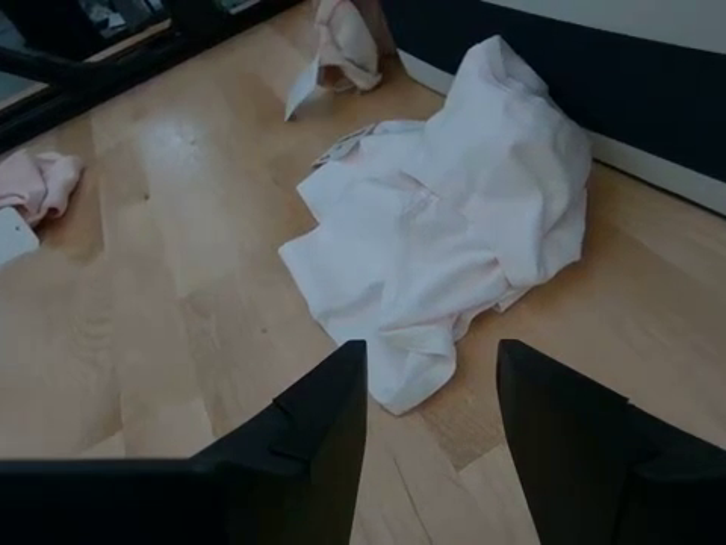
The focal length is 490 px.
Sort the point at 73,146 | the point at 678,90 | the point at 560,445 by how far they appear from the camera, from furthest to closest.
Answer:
the point at 73,146
the point at 678,90
the point at 560,445

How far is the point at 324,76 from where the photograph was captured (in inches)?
15.18

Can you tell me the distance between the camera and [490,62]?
8.64 inches

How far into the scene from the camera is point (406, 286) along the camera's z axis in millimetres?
215

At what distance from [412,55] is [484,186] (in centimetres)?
18.7

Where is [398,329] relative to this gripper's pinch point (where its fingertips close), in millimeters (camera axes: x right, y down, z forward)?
(0, 5, 104)

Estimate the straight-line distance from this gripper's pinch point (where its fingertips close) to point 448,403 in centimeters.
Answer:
10.3

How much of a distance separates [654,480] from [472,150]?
0.171 meters

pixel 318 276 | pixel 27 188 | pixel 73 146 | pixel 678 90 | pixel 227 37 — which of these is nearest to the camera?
pixel 678 90

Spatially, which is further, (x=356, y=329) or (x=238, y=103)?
(x=238, y=103)

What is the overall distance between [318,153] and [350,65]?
0.079m

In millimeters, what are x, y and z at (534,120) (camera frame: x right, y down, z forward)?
(73, -64, 205)

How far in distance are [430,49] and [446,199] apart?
15.8 centimetres

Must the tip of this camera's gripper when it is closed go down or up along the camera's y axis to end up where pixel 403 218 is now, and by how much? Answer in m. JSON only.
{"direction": "up", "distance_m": 0.044}

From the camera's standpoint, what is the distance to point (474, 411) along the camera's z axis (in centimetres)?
19.7

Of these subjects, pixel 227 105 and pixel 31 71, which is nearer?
pixel 227 105

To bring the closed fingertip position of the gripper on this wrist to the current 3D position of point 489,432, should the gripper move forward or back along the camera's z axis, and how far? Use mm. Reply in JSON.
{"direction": "forward", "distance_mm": 81}

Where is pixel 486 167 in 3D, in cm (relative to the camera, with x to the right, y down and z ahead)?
(5.2, -4.4, 20.5)

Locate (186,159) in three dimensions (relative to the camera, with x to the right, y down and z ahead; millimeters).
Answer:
(-143, -92, 409)

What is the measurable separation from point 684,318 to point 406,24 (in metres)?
0.252

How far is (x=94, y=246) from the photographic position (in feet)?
1.201

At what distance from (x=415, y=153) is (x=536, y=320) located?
9.4cm

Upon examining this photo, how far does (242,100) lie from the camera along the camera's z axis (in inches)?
17.74

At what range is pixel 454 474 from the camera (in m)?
0.183

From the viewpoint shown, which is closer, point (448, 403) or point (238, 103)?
point (448, 403)

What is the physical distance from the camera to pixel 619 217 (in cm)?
23.7

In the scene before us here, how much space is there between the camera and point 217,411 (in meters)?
0.236
